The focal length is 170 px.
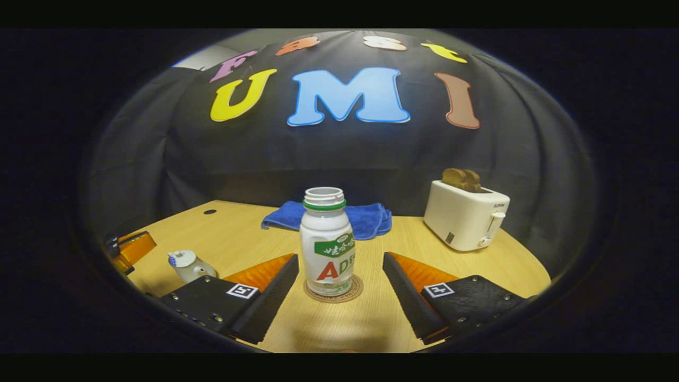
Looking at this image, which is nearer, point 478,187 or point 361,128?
point 478,187

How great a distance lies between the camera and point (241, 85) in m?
0.433

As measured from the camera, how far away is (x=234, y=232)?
378mm

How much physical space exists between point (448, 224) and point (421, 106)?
38.8 cm

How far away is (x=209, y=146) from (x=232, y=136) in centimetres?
11.3

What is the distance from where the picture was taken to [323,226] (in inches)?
6.65

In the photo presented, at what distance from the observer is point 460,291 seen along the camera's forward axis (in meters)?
0.061

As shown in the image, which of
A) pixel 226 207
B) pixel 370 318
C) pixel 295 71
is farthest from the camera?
pixel 226 207

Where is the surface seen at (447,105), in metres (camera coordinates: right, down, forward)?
(0.340, -0.324, 0.385)

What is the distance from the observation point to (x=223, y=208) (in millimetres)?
537

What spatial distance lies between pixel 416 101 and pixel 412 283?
525 mm

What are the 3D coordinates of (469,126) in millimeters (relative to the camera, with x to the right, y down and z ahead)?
(428, -261, 396)

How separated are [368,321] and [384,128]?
50.2 centimetres

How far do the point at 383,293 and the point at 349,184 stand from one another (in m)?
0.373

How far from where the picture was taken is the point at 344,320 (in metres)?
0.162

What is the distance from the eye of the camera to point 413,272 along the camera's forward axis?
10.2cm

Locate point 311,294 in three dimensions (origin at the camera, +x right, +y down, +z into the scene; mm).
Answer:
(-43, 165, 206)

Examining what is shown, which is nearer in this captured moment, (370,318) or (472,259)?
(370,318)

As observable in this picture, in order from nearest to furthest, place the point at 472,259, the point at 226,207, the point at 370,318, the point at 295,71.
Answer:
the point at 370,318, the point at 472,259, the point at 295,71, the point at 226,207

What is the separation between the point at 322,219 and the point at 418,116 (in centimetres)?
45.5

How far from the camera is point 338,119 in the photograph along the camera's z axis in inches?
17.64

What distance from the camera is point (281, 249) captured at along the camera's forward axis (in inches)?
12.76

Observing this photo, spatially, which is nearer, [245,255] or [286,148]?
[245,255]
